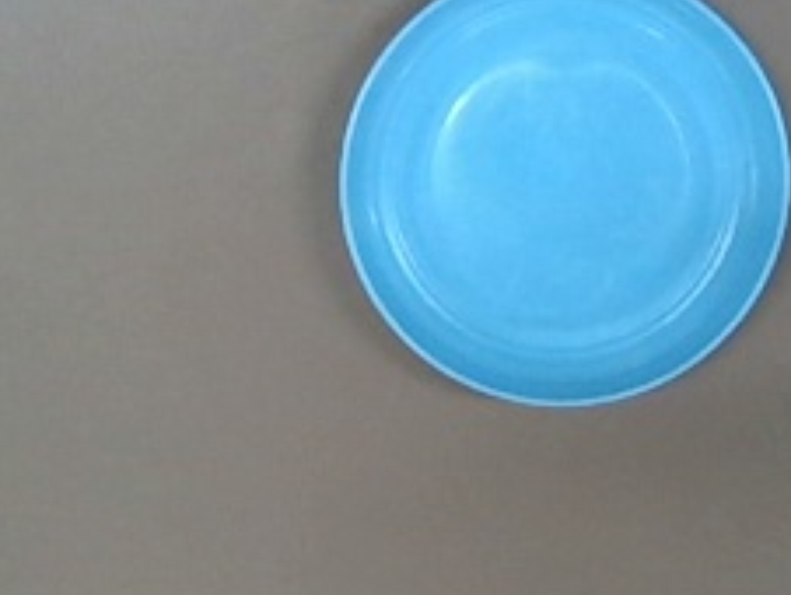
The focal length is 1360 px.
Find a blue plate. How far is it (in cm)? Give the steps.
Location: (568, 152)
Edge pixels: (341, 182), (789, 182)
Size in the image = 789 - 341 = 448 px
Actual size: about 19.9 cm
Distance from the camera = focal length * actual size / size in the image = 1360 * 19.9 / 448 = 60.4 cm
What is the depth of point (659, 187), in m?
0.62
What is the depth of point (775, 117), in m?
0.59
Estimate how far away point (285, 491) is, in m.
0.65
